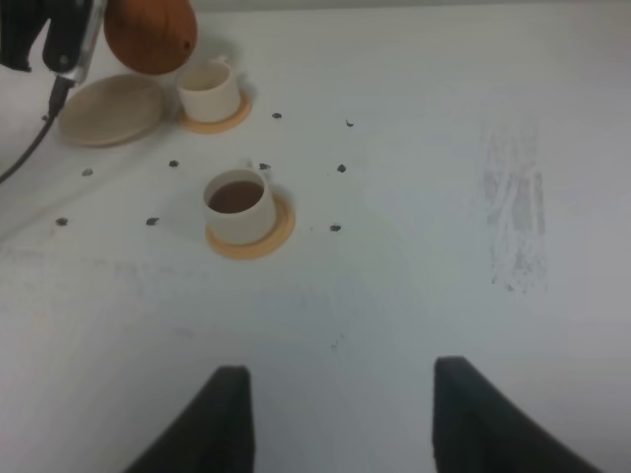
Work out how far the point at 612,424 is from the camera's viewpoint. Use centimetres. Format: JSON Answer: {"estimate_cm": 35.4}
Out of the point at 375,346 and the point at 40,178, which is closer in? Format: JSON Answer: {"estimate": "point at 375,346"}
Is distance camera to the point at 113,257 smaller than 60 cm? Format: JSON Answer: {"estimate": true}
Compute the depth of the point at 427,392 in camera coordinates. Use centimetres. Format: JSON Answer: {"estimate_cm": 38.0}
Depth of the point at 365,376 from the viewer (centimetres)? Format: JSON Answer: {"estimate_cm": 39.2}
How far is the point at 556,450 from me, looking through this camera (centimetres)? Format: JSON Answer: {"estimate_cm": 8.3}
